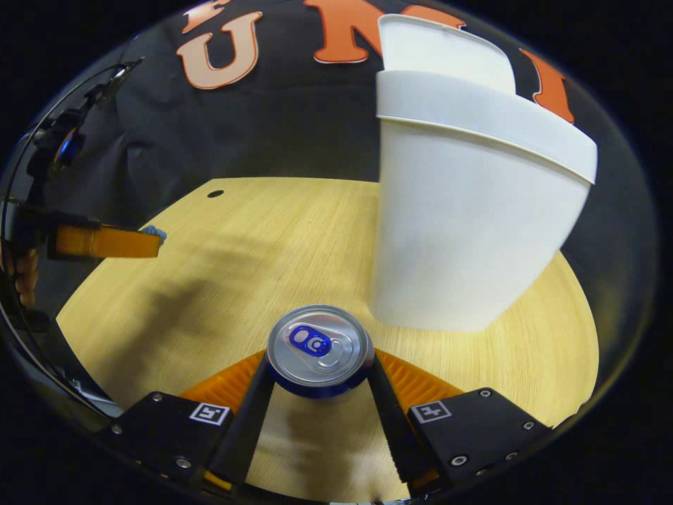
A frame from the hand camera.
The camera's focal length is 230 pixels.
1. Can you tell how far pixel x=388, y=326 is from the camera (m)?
0.250 m.
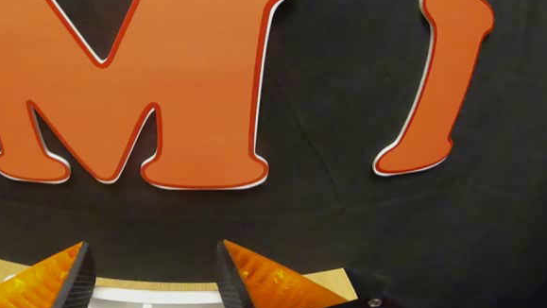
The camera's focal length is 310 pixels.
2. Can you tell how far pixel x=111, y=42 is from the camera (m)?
0.210 m.
